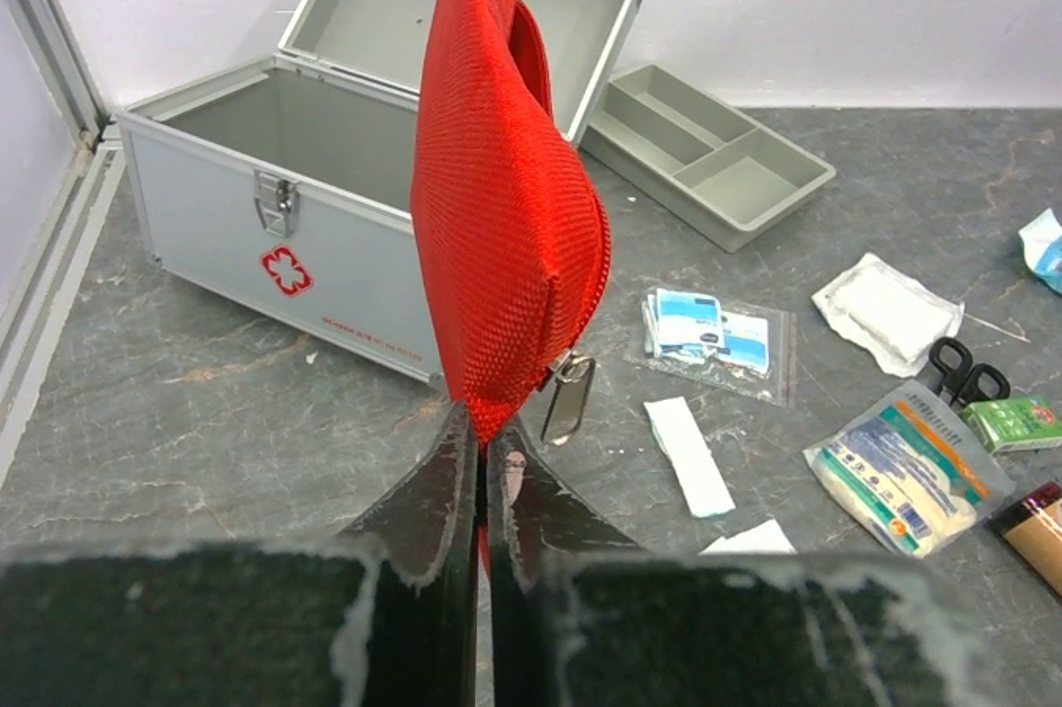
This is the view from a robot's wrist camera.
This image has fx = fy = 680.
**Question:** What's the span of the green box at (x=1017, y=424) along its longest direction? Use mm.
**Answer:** It measures roughly 62 mm.

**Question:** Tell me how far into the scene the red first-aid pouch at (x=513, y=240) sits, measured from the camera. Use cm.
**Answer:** Close to 10.4 cm.

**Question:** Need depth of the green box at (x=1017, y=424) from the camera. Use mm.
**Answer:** It's roughly 467 mm from the lens.

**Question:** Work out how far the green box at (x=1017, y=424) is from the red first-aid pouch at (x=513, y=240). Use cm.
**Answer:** Roughly 51.7 cm in a straight line.

